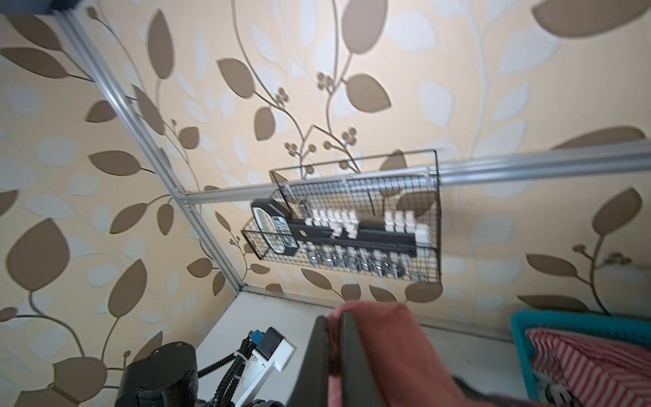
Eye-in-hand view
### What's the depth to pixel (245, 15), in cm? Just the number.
41.9

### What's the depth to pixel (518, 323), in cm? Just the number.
49.6

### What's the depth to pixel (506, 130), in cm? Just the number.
37.6

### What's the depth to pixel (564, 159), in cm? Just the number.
36.4

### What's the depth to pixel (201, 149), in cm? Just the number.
63.2

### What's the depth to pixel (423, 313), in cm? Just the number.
64.1

